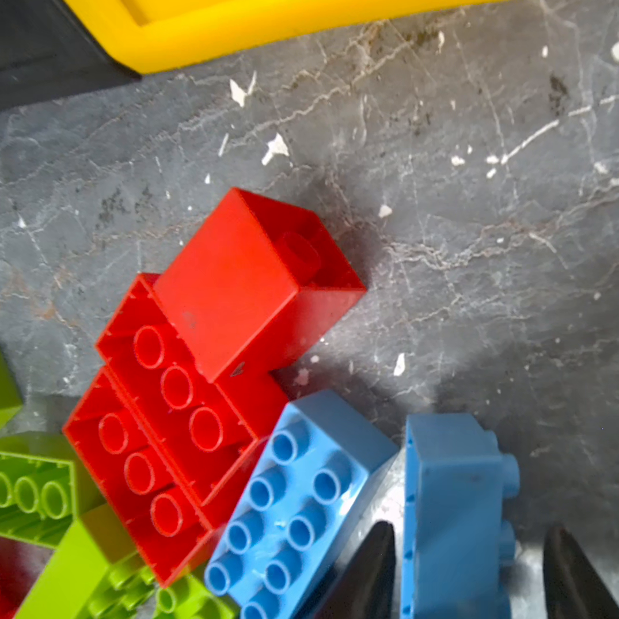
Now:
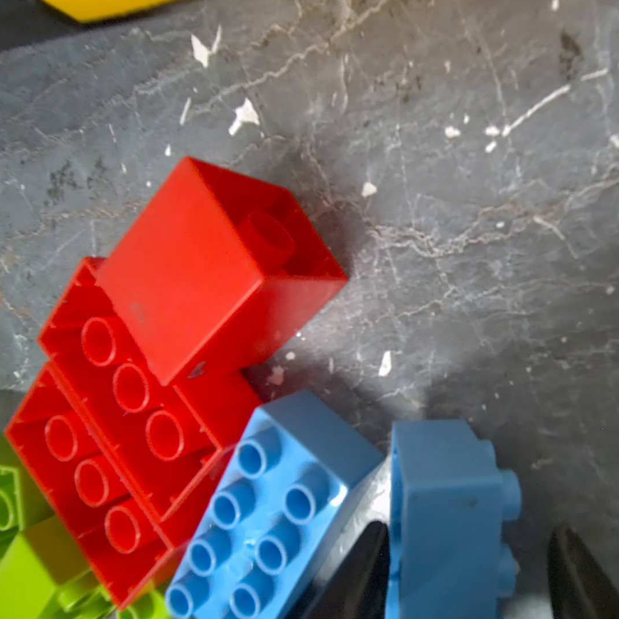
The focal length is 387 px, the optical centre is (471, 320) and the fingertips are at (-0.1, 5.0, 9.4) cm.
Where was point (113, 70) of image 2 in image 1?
[160, 110]
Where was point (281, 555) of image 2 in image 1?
[310, 533]
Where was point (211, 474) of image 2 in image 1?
[247, 462]
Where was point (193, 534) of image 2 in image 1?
[230, 517]
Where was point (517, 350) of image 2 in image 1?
[517, 350]
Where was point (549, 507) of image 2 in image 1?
[546, 491]
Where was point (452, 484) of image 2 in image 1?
[460, 462]
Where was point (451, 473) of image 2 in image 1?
[458, 454]
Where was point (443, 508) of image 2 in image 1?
[452, 484]
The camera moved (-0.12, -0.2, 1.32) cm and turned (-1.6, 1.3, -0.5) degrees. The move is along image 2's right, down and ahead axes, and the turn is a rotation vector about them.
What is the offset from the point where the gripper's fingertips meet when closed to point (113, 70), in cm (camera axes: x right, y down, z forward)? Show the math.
Match in image 1: (160, 110)
Lens distortion: small
Without the rotation = (160, 110) rotated by (1.6, -1.3, 0.5) degrees = (142, 89)
Shift in x = 142 - 113 = 29 px
Pixels from centre = 142 - 471 = -329 px
Depth = (focal length · move right - pixels from centre · move ahead) / shift = (387 · (-0.12) - (-329) · 1.32) / 29 = (-46.44 - (-434.28)) / 29 = 387.84 / 29 = 13.4 cm
Right of the camera ≈ -12.4 cm
Down from the camera ≈ -8.1 cm
From the fingertips = (right, down, depth) - fingertips = (-12.4, -8.1, 13.4) - (-0.1, 5.0, 9.4) = (-12.3, -13.1, 4.0) cm
Between the fingers? no
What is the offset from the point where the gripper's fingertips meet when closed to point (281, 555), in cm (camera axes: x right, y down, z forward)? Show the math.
Match in image 1: (310, 533)
Lens distortion: small
Without the rotation = (310, 533) rotated by (1.6, -1.3, 0.5) degrees = (300, 520)
Shift in y = 520 - 555 = -35 px
Pixels from centre = 520 - 320 = 200 px
Depth = (focal length · move down - pixels from centre · move ahead) / shift = (387 · (-0.2) - 200 · 1.32) / (-35) = (-77.4 - 264) / (-35) = -341.4 / (-35) = 9.8 cm
Right of the camera ≈ -4.8 cm
Down from the camera ≈ 5.5 cm
From the fingertips = (right, down, depth) - fingertips = (-4.8, 5.5, 9.8) - (-0.1, 5.0, 9.4) = (-4.7, 0.5, 0.4) cm
Between the fingers? maybe
